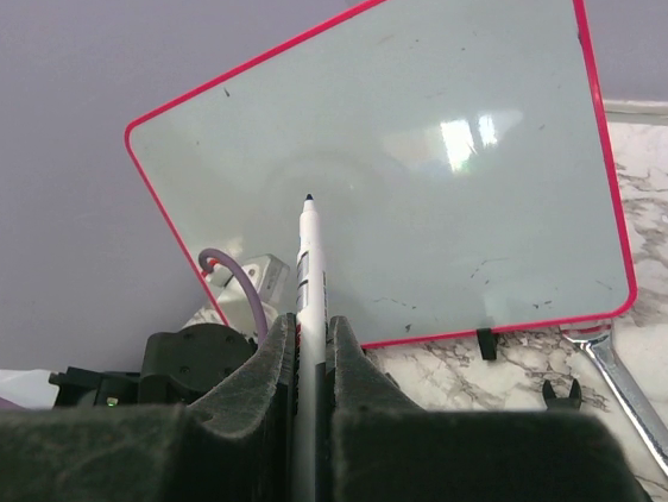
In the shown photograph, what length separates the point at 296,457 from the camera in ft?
0.319

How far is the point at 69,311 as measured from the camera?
0.668m

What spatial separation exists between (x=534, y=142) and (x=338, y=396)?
1.021ft

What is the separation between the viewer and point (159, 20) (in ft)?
2.063

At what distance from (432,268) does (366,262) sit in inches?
2.41

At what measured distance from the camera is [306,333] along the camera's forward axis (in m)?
0.129

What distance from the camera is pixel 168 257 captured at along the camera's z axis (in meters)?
0.728

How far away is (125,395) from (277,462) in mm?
314

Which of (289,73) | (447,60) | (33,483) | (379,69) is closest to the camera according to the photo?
(33,483)

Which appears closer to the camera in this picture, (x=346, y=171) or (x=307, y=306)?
(x=307, y=306)

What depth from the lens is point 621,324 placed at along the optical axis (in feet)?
1.295

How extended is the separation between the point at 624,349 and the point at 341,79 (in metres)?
0.317

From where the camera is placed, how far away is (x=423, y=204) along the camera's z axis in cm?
38.0

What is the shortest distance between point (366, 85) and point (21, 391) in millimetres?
326

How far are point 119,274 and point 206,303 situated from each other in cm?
13.5

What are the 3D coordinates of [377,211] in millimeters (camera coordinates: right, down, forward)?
(37, -34, 400)

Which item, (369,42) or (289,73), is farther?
(289,73)

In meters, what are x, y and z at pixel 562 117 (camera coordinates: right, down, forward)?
(0.157, -0.092, 0.319)

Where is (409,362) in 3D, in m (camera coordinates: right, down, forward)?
(0.078, 0.115, 0.478)

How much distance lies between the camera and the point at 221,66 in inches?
27.25

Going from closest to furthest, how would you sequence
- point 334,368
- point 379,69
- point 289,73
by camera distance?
point 334,368 → point 379,69 → point 289,73

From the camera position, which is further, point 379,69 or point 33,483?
point 379,69

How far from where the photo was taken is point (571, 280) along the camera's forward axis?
0.386 m
